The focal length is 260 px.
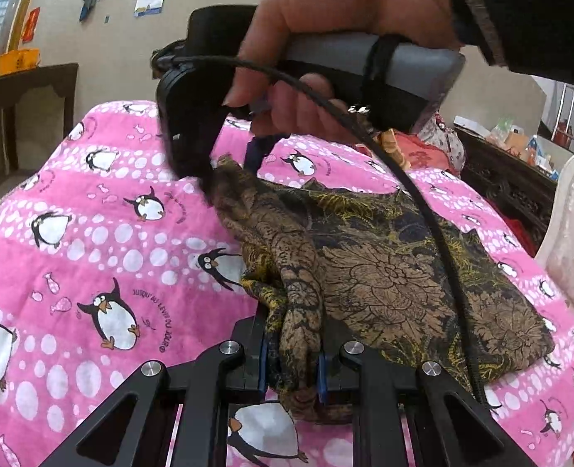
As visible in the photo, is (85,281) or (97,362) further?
(85,281)

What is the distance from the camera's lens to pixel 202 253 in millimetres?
214

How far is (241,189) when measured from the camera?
17.7 centimetres

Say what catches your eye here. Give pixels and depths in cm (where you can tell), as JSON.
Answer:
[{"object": "dark carved cabinet", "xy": [508, 183]}, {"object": "pink penguin blanket", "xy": [85, 237], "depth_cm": 17.6}, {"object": "small brown-and-black floral garment", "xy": [396, 279], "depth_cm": 22.9}, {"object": "dark side table", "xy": [14, 92]}]

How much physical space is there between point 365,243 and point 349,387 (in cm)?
20.6

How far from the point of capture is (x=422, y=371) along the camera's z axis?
6.5 cm

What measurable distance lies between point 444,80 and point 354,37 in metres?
0.04

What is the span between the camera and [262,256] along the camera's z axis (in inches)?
5.45

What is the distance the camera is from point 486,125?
1.27m

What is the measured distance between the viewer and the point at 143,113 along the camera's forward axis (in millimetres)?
326

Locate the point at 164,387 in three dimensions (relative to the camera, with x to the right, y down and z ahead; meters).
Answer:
(-0.037, 0.047, 0.061)

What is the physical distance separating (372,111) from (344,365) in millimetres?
94

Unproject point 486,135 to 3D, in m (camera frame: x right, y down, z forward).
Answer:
(1.205, -0.603, 1.118)

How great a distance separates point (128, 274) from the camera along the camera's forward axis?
16.9 cm

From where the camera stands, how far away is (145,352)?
127mm

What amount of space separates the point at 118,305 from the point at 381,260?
0.23m

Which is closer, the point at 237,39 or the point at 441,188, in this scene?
the point at 237,39
